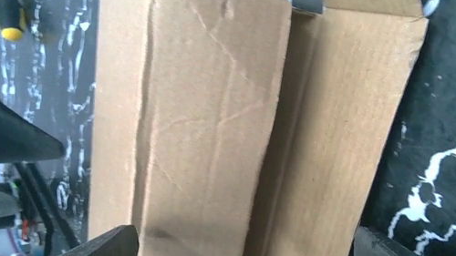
With the gripper as reference, the cardboard at [193, 20] sits to the left.
